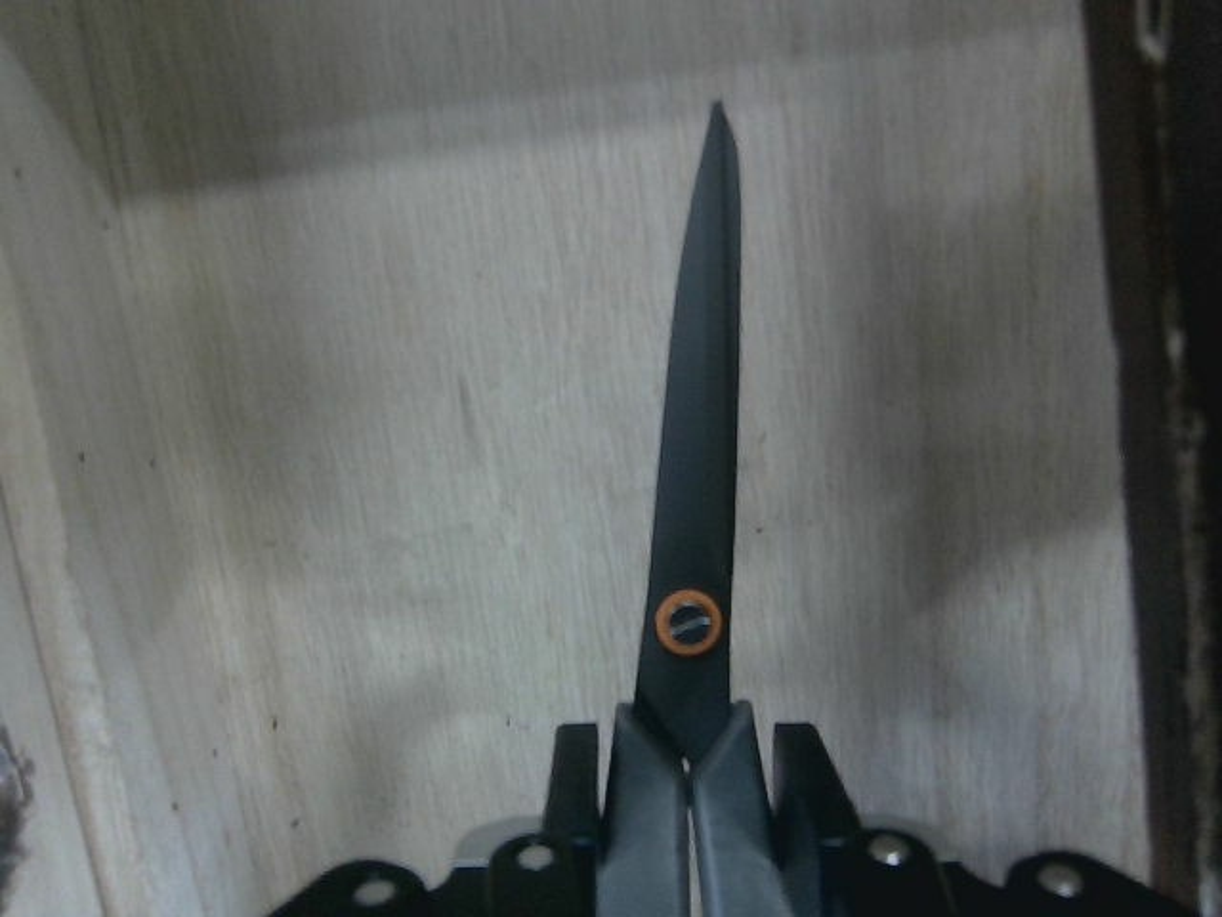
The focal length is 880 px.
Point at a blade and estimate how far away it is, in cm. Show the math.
Pixel: (680, 688)
Edges: (680, 753), (699, 165)
Size in pixels = √((699 - 680)² + (753 - 165)²) = 588 px
Physical size ≈ 9.5 cm
Distance from the camera = focal length × physical size / size in pixels = 880 × 9.5 / 588 = 14.2 cm
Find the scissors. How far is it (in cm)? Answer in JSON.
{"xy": [684, 782], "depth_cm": 13.7}
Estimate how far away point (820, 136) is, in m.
0.173
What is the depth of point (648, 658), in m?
0.140
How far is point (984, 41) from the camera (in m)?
0.170
